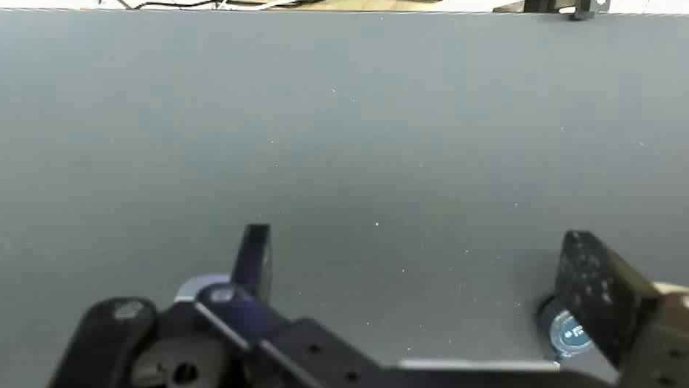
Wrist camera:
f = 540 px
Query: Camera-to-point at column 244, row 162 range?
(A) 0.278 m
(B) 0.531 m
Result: (B)
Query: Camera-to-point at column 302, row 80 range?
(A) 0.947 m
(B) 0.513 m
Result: (B)
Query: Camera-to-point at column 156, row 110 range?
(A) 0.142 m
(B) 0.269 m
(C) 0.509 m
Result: (C)
